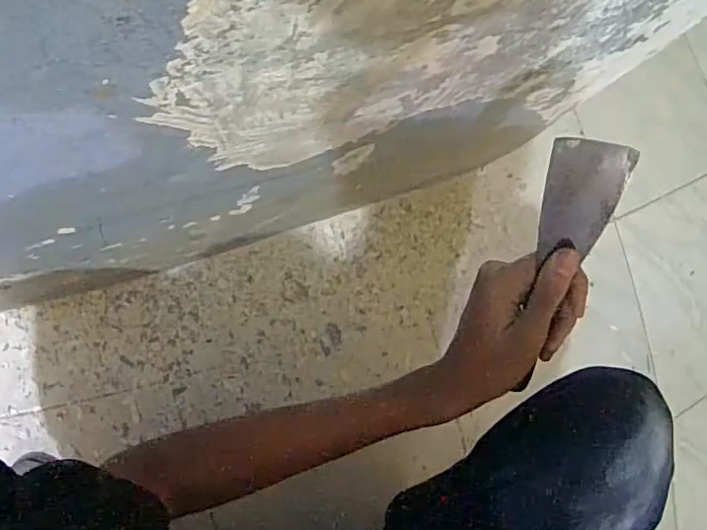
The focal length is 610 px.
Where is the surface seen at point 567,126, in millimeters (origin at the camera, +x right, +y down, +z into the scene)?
(311, -182, 814)

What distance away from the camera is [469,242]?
29.42 inches

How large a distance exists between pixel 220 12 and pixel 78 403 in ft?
1.95

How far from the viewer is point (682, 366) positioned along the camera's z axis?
0.82 m

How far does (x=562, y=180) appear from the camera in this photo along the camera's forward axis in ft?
1.05

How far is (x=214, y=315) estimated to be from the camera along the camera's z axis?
0.67 meters

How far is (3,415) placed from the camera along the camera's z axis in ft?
2.00

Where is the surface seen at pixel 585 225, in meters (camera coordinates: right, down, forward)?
(0.137, -0.019, 0.339)

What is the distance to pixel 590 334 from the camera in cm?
79.2

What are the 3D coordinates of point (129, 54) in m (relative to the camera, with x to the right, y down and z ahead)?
(-0.064, -0.060, 0.159)

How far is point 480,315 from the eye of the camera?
38.0cm

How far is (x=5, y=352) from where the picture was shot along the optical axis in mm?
617

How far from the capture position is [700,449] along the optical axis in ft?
2.67
